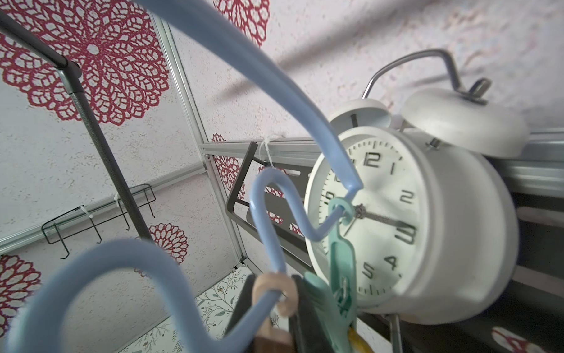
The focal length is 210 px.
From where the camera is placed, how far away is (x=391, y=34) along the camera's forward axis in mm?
172

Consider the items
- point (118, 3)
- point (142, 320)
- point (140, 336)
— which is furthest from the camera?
point (142, 320)

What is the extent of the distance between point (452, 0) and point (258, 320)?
8.05 inches

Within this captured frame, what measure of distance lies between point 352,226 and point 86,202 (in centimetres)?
73.1

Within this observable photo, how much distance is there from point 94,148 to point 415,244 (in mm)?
753

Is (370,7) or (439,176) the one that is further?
(370,7)

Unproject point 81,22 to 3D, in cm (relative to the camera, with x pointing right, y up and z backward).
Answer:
(-52.9, 37.8, -51.2)

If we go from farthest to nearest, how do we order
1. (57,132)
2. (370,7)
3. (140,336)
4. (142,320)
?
(142,320)
(140,336)
(57,132)
(370,7)

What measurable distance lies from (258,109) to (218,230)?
0.558m

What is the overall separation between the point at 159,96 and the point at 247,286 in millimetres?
718

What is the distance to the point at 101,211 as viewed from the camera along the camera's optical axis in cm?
56.2

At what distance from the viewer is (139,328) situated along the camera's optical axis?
67.7cm

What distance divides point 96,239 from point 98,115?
0.330m

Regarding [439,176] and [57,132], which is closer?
[439,176]

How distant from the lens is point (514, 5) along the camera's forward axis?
12.0 centimetres

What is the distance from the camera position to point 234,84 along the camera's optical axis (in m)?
0.414

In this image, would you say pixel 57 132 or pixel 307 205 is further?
pixel 57 132

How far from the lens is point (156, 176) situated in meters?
0.655

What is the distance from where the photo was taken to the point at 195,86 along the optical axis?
0.602 meters

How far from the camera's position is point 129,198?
1.134 feet

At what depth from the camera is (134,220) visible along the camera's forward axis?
1.159ft

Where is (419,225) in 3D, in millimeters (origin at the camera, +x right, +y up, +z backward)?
(59, -20, -94)

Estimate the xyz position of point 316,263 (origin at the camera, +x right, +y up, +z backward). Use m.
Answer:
(0.025, -0.058, -0.153)
